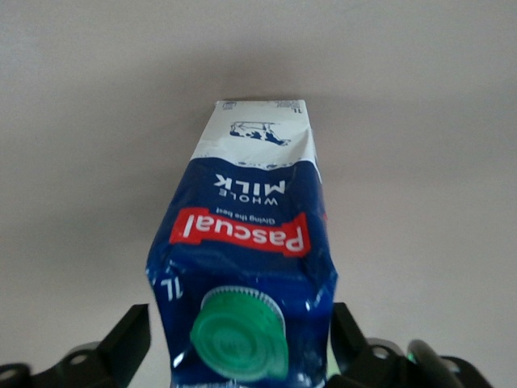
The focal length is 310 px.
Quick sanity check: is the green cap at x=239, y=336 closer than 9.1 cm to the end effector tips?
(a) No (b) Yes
(b)
